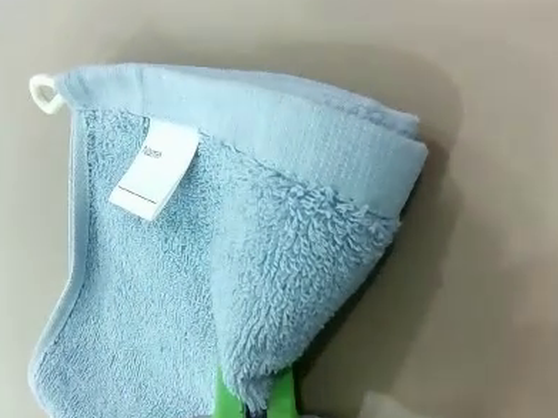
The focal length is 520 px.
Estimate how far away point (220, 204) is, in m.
0.16
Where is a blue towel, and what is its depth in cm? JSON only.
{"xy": [279, 218], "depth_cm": 13.6}
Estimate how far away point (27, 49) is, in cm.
29.6
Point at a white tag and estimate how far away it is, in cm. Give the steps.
Location: (146, 187)
Edge pixels: (133, 212), (178, 126)
Span in the image = √((178 − 133)² + (212 − 126)²) = 97 px
Real span ≈ 3.5 cm
Distance from the camera = focal length × real span / span in the image = 520 × 3.5 / 97 = 18.8 cm
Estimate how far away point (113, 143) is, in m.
0.20
